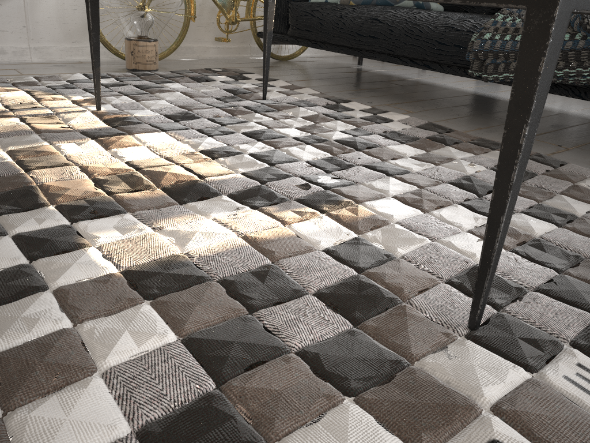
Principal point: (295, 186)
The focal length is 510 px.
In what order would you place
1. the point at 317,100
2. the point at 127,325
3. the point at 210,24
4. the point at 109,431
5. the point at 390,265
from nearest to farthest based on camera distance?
the point at 109,431, the point at 127,325, the point at 390,265, the point at 317,100, the point at 210,24

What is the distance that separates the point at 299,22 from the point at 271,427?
2415 millimetres

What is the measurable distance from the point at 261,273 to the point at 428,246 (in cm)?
33

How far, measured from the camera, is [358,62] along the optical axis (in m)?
3.57

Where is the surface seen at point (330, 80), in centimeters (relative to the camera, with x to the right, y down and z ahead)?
(20, -59, 286)

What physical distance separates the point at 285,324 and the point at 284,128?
1.08m

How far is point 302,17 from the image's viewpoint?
2.66 metres

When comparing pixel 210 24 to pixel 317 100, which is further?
pixel 210 24

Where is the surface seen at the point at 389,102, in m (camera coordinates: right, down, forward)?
(0.44, -0.39, 2.38)

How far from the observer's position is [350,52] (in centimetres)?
247

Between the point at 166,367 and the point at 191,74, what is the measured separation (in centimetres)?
211

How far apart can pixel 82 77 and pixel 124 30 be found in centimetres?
39

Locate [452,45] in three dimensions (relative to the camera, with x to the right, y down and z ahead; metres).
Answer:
(0.63, -0.56, 2.02)

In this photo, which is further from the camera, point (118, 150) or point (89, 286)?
point (118, 150)

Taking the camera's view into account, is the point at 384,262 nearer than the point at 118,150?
Yes

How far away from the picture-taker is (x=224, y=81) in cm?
247

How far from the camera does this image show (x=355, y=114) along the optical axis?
1986mm

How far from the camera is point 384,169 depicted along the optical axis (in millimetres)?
1373

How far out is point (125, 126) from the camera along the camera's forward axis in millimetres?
1564

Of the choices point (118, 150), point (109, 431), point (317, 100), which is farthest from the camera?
point (317, 100)

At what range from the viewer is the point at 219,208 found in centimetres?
105

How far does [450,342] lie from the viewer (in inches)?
27.1

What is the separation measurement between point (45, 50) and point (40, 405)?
2596 mm
